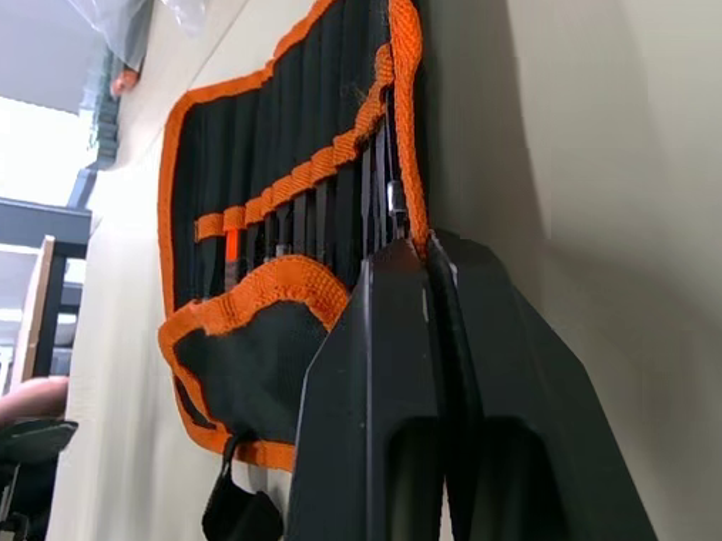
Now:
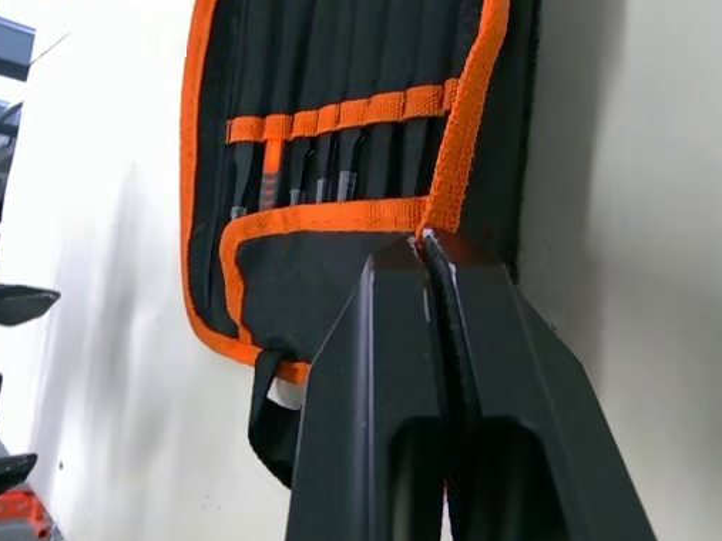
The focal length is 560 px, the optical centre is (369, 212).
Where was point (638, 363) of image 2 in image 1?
hidden
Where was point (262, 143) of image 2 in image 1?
[223, 236]
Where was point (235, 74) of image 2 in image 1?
[201, 182]
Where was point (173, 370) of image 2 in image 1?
[185, 488]
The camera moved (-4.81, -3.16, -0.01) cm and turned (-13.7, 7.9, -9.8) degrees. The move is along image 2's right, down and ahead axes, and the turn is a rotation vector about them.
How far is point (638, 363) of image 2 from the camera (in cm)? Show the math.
Same point in image 1: hidden, so can't triangulate
Estimated depth: about 12.5 cm
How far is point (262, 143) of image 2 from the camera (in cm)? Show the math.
Same point in image 1: (223, 236)
Lens distortion: small
Corrected for the turn = (223, 236) rotated by (13.7, -7.9, 9.8) degrees = (142, 65)
Shift in x = 142 - 262 = -120 px
Pixels from centre = 142 - 369 = -227 px
Depth = (focal length * move right - pixels from centre * move ahead) / shift = (560 * (-4.81) - (-227) * (-0.01)) / (-120) = (-2693.6 - 2.27) / (-120) = -2695.87 / (-120) = 22.5 cm
